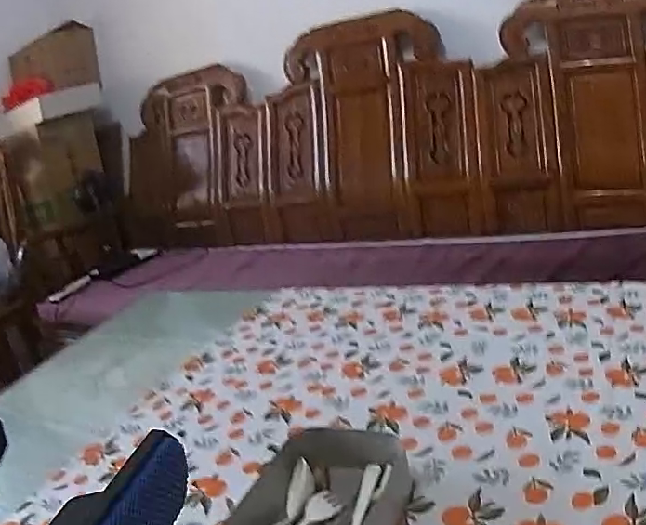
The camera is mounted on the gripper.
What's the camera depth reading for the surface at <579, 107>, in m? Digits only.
1.37
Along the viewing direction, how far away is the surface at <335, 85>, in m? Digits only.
1.74
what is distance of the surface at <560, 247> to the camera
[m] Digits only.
1.31
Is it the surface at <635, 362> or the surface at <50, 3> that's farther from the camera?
surface at <50, 3>
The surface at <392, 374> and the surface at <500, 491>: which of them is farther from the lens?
surface at <392, 374>
